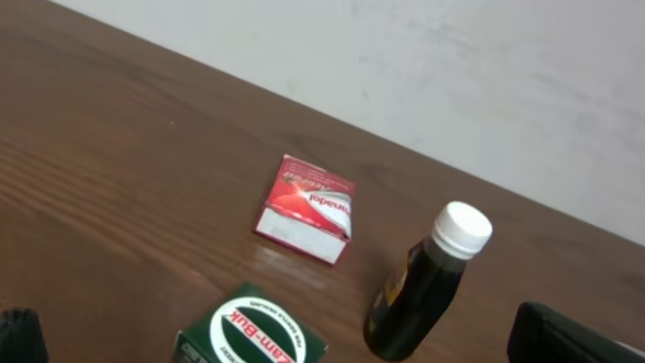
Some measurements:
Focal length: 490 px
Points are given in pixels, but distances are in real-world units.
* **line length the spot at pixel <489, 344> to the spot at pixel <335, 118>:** 12.6 in
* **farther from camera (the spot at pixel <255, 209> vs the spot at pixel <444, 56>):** The spot at pixel <444, 56>
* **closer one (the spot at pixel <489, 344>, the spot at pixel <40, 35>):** The spot at pixel <489, 344>
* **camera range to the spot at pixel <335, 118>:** 24.2 in
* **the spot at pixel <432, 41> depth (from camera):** 21.7 in
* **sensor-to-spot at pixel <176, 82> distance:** 21.0 in
